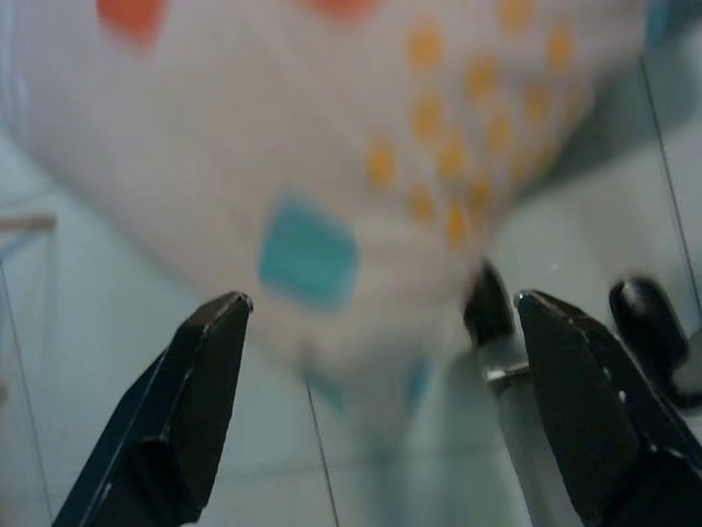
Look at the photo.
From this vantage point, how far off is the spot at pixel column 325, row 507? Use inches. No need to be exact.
27 inches

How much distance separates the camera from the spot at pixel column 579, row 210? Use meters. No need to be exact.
0.59 meters

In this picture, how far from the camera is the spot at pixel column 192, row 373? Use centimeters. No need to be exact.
8 centimeters

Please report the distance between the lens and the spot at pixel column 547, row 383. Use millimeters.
100 millimeters

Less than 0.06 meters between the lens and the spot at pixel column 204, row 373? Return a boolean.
False

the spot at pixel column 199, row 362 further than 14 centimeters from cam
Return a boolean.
False

